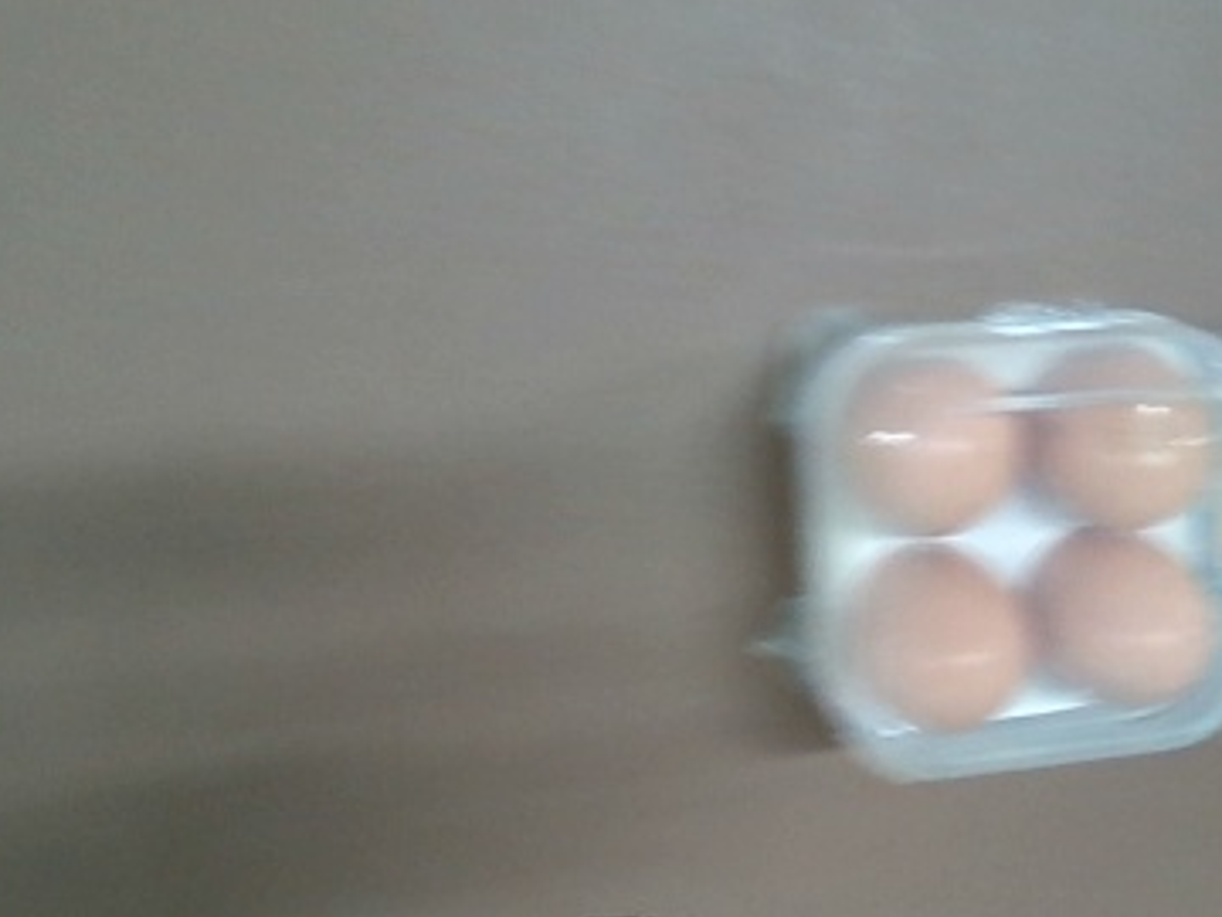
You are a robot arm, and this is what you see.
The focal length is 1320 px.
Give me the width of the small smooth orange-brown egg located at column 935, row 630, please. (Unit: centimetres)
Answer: 4.2
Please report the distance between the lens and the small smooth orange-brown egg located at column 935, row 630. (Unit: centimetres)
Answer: 29.3
